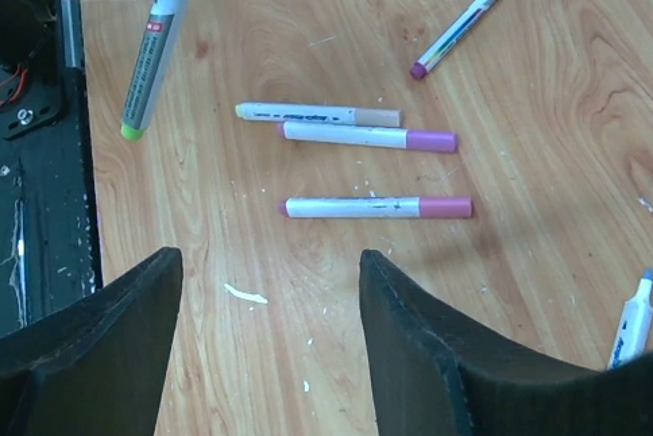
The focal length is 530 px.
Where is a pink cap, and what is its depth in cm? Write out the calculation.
Location: (432, 142)
Endpoints: (406, 139), (456, 143)
Size in the image = √((456 - 406)² + (143 - 139)²) = 50 px
Actual size ≈ 3.1 cm
Depth = focal length × actual size / size in the image = 530 × 3.1 / 50 = 32.9 cm
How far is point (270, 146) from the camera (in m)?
0.381
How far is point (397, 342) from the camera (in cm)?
9.8
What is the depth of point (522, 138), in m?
0.321
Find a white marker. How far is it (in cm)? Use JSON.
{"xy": [329, 115], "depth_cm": 36.4}
